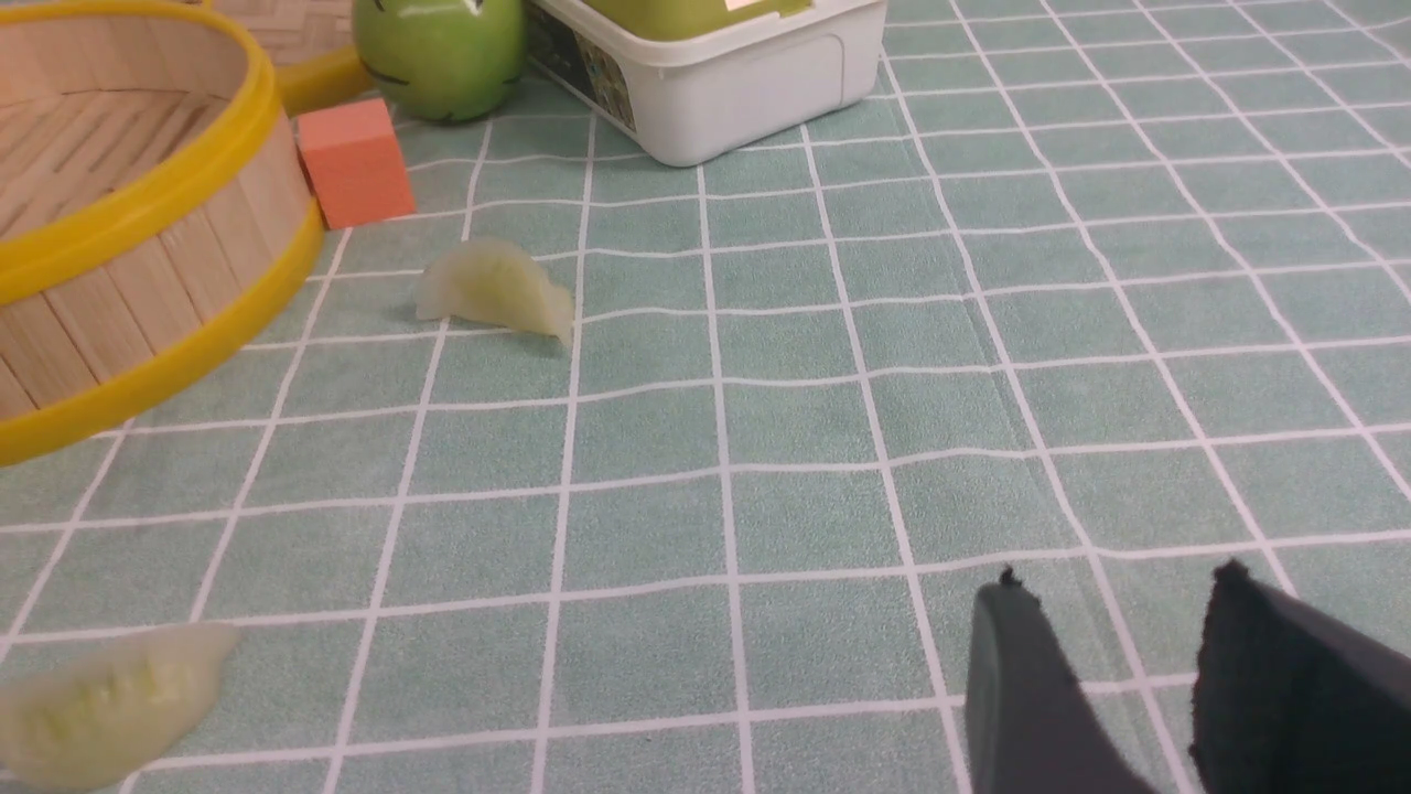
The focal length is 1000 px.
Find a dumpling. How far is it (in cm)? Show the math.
Pixel: (482, 285)
Edge pixels: (423, 272), (572, 298)
Size in pixels = √((572 − 423)² + (298 − 272)²) = 151 px
True size ≈ 5.2 cm
Distance from the camera = focal length × true size ÷ size in pixels = 1000 × 5.2 ÷ 151 = 34.4 cm
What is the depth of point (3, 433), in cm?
30.8
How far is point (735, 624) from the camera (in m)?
0.258
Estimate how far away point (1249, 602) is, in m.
0.101
